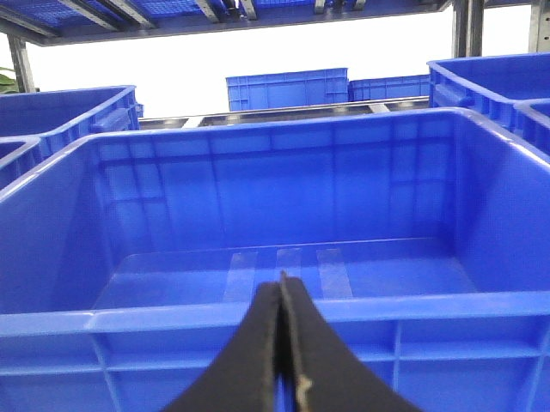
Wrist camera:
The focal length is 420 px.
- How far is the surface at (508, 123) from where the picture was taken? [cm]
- 48.0 cm.
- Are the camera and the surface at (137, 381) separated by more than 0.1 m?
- Yes.
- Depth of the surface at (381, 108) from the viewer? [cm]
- 107.0 cm.
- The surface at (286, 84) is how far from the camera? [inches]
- 58.5 in.
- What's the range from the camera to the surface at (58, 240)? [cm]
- 40.1 cm.
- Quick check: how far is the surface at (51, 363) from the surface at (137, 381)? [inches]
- 1.6 in.
